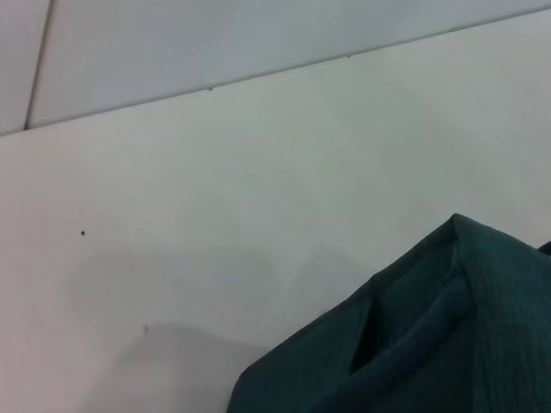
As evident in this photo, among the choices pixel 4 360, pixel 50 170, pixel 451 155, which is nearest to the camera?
pixel 4 360

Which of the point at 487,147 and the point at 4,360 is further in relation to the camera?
the point at 487,147

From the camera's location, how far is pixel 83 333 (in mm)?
333

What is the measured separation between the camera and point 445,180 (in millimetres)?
498

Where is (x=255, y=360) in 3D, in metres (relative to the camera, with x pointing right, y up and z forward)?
(-0.009, -0.075, 0.358)

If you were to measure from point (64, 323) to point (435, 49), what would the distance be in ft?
1.281

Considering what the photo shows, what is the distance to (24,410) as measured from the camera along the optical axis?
0.999ft

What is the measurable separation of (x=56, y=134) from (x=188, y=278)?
0.106m

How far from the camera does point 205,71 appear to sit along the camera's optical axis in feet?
1.429

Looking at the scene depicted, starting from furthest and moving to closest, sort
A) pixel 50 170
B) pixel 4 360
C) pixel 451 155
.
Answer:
pixel 451 155, pixel 50 170, pixel 4 360

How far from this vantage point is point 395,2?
50.6 centimetres

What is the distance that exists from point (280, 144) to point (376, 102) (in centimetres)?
10.2

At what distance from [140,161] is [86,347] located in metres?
0.114

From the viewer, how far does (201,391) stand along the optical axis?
13.34 inches

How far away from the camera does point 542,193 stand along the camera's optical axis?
53.4 centimetres

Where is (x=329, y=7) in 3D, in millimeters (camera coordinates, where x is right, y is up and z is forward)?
(34, 127, 456)

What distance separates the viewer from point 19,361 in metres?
0.315

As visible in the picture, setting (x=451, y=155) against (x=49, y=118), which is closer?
(x=49, y=118)

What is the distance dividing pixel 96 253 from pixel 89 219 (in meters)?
0.020

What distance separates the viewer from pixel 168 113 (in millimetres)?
430

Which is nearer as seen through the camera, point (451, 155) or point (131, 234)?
point (131, 234)

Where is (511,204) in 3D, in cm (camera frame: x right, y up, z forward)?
(16.9, 0.2, 51.3)

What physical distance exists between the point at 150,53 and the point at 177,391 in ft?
0.575
